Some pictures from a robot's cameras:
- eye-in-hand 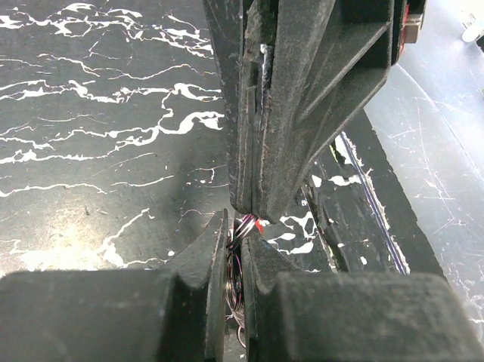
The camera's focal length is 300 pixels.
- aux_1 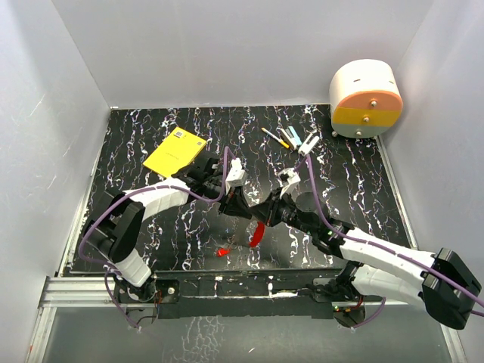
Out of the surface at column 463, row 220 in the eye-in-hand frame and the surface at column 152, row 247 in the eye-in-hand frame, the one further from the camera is the surface at column 463, row 220 in the eye-in-hand frame.
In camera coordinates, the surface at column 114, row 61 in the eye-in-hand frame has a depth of 12.1 inches.
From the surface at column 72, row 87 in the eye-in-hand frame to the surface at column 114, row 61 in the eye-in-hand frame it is 2.1 inches.
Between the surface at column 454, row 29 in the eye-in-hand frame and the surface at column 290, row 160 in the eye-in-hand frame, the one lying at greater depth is the surface at column 454, row 29 in the eye-in-hand frame.
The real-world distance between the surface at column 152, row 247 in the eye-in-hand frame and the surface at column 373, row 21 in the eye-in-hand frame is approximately 8.3 inches.
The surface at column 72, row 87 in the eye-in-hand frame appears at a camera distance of 11.0 inches.
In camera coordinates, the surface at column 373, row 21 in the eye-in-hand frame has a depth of 4.0 inches.
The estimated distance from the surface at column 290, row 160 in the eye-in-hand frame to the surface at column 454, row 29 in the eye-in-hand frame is 28.3 inches.
